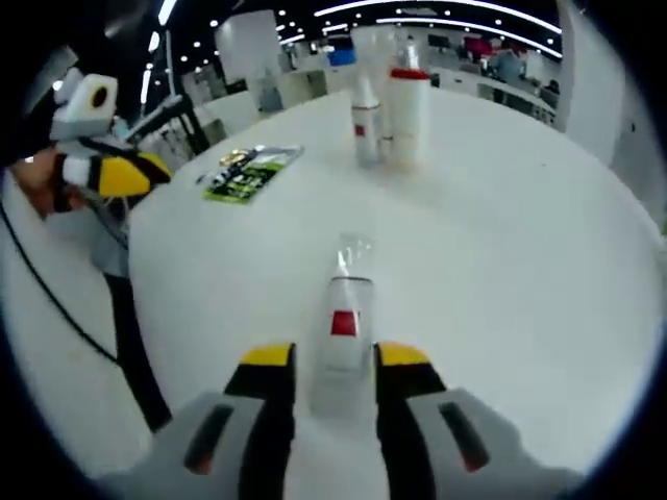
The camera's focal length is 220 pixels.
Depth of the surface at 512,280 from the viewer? Its depth is about 141 millimeters.
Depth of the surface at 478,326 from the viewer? Its depth is about 125 millimeters.
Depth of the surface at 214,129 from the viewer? Its depth is about 1533 millimeters.
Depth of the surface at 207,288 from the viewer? Its depth is about 181 millimeters.
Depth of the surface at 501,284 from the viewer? Its depth is about 141 millimeters.
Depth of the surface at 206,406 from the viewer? Its depth is about 49 millimeters.
